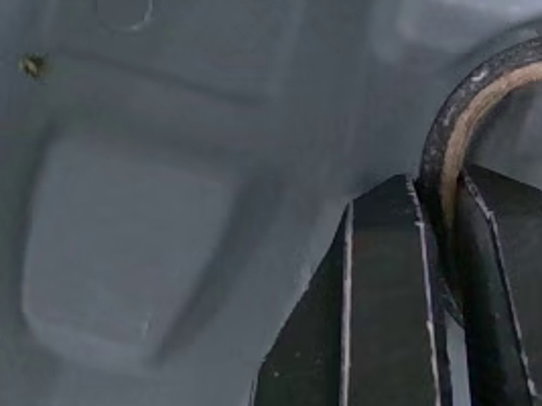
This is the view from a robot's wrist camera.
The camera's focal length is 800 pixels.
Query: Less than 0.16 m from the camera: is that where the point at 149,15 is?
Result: yes
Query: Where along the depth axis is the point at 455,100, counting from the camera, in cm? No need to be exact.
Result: about 9 cm
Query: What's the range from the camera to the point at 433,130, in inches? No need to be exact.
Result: about 4 in
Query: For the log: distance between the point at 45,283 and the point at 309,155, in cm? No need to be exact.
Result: about 4 cm
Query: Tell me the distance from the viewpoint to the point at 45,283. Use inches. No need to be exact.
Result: about 4 in
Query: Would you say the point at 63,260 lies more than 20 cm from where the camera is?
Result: no
